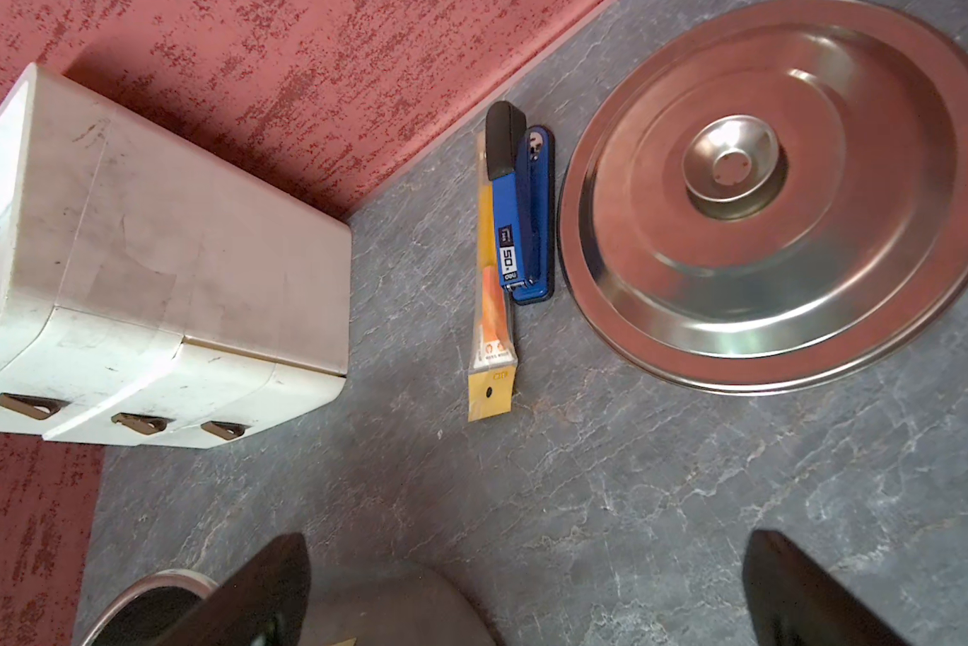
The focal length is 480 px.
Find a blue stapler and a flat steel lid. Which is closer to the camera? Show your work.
Blue stapler: pixel (528, 211), depth ~ 37.2 cm
Flat steel lid: pixel (782, 192), depth ~ 28.8 cm
Comparison: 28.8 < 37.2
Answer: flat steel lid
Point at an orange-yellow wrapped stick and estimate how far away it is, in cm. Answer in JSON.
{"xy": [489, 288], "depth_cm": 38.9}
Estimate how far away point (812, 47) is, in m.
0.31
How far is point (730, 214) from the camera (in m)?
0.30
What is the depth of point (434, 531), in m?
0.37
